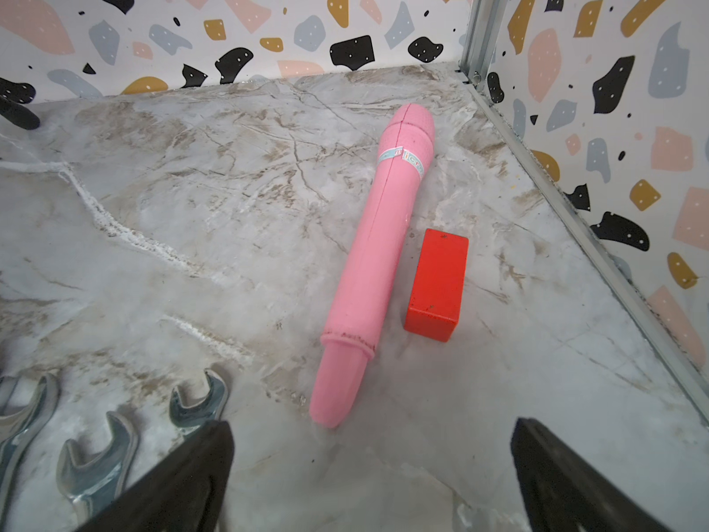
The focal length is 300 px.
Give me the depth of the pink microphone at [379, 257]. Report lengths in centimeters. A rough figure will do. Estimated at 18 cm.
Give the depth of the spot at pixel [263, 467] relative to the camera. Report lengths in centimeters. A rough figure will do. I'd say 15 cm.
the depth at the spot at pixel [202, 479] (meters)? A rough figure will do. 0.08 m or so.
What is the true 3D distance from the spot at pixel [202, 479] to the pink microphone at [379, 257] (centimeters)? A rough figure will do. ~12 cm
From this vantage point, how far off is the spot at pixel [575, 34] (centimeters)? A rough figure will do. I'd estimate 27 cm.
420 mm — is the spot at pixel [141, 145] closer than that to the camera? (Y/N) Y.
